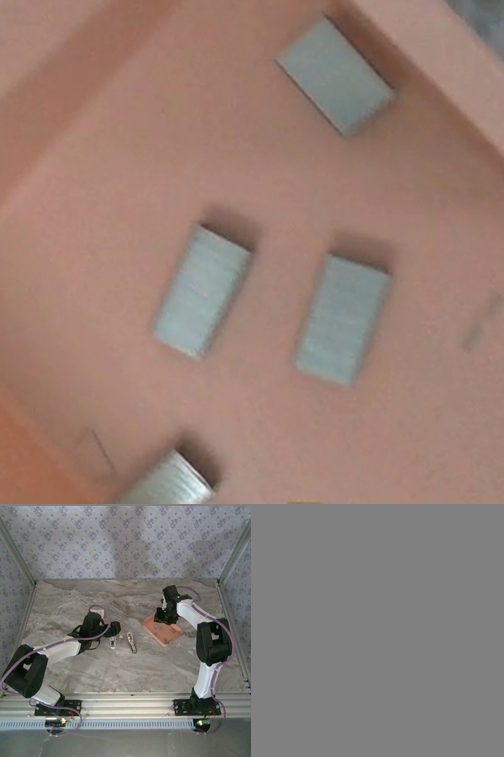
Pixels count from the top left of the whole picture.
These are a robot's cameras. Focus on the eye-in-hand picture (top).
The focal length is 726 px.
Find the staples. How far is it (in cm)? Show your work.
Position in the image: (200, 291)
Edge pixels: (174, 349), (225, 240)
Span in the image = √((225 - 174)² + (349 - 240)²) = 120 px
True span ≈ 2.6 cm
Depth = focal length · true span / span in the image = 726 · 2.6 / 120 = 15.7 cm
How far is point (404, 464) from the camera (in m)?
0.149
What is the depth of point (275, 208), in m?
0.147
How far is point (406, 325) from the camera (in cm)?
14.3
